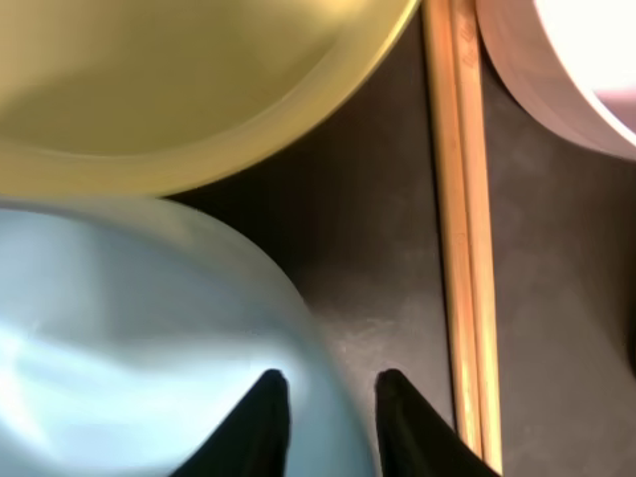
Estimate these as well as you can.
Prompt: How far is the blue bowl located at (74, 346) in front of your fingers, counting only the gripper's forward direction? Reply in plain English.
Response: Moving straight along its axis, the tool tip reaches the level of the blue bowl located at (74, 346) after 23 mm.

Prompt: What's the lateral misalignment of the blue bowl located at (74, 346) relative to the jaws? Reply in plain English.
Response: Measured left/right from the fingertips, the blue bowl located at (74, 346) sits 70 mm left.

